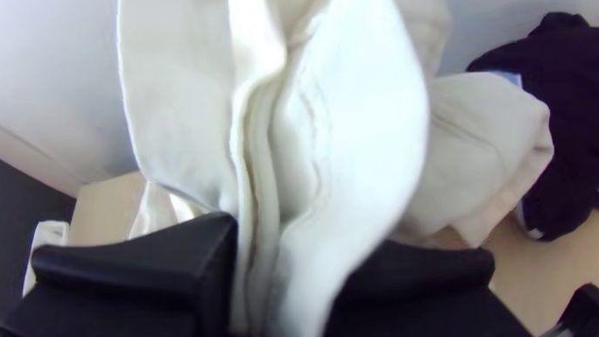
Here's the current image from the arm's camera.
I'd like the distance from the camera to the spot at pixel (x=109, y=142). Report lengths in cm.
74.5
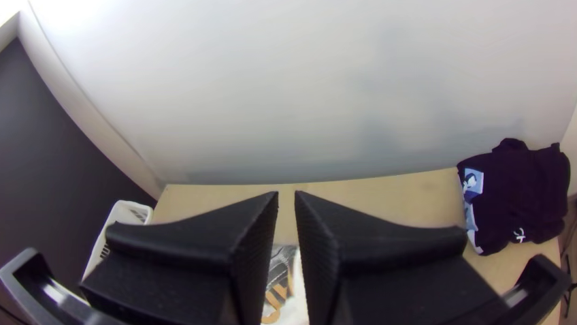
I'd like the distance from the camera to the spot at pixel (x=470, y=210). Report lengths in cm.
31.8
